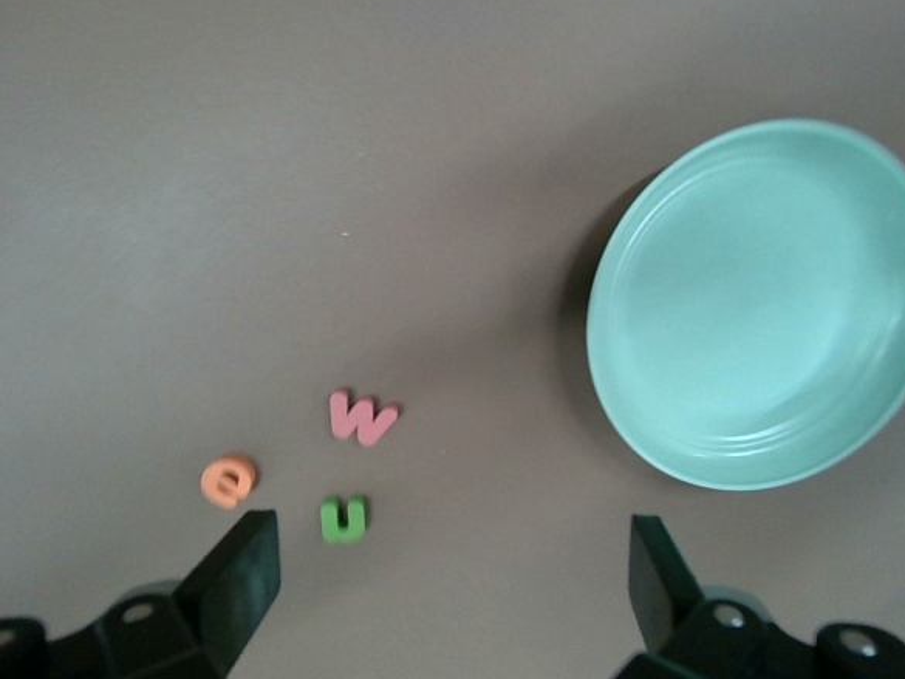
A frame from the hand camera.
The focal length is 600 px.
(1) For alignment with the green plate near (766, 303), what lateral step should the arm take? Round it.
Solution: Right: 16 cm
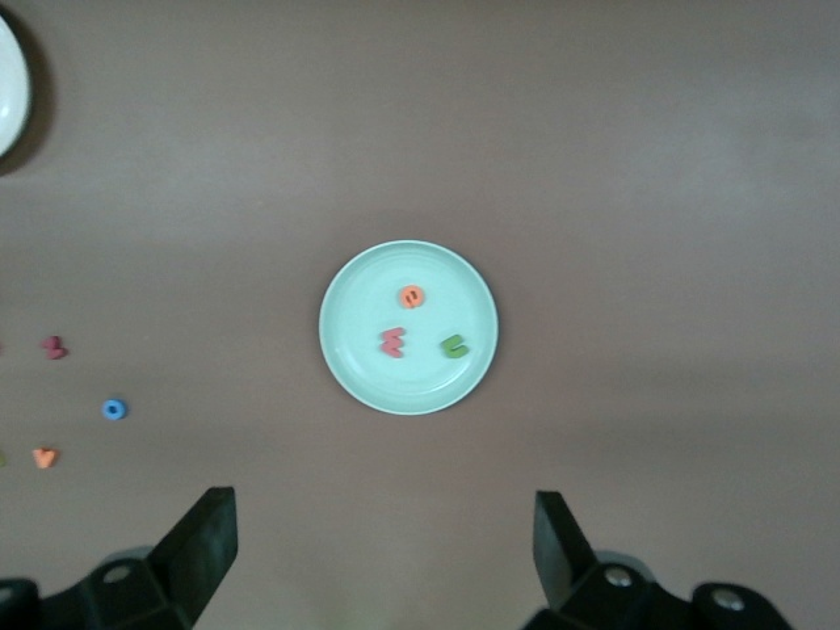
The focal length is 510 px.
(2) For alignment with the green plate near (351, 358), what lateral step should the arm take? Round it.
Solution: Left: 7 cm
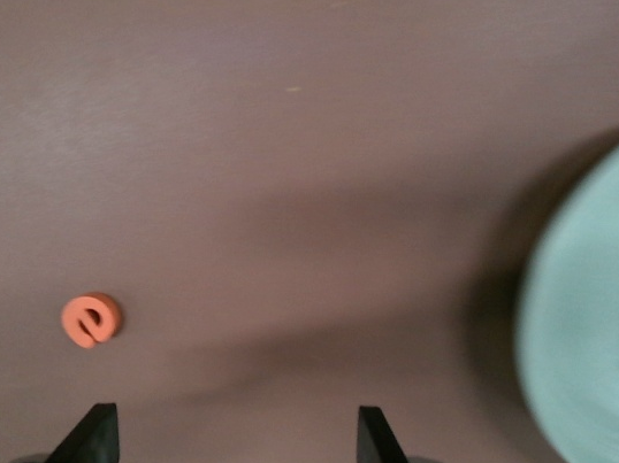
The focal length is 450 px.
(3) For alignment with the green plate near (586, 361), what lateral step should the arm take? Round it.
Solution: Right: 17 cm
